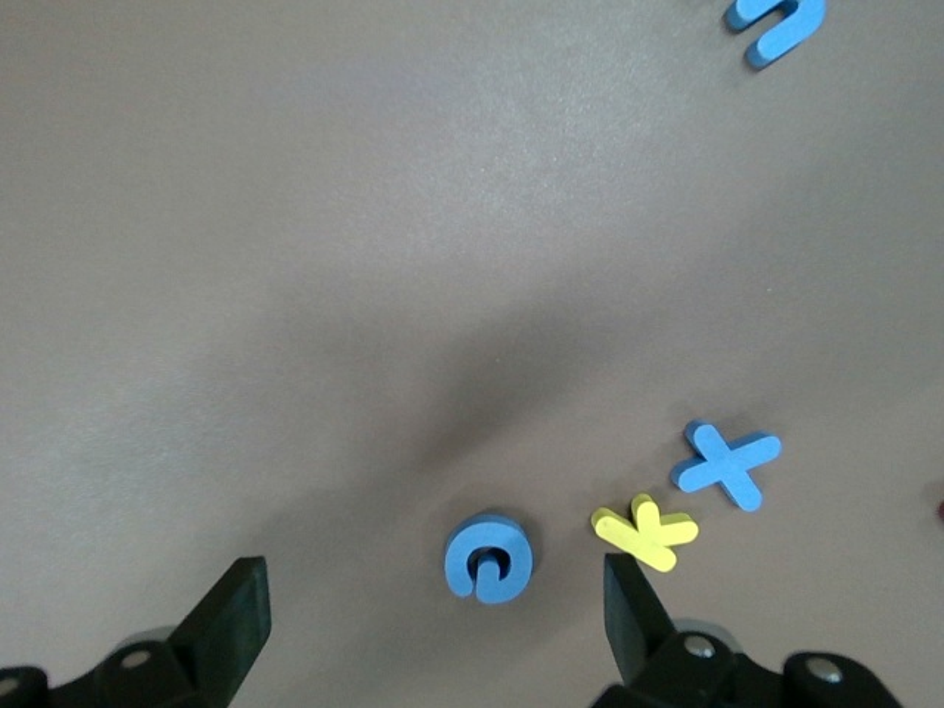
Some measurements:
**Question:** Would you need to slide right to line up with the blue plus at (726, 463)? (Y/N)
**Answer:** Y

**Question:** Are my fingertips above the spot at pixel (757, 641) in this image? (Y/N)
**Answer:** Y

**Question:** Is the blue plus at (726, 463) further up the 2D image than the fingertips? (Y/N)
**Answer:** Y

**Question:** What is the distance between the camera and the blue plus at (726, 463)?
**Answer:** 20.0 centimetres

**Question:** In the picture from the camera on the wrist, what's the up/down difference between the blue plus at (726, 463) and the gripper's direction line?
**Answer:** 1.8 centimetres up

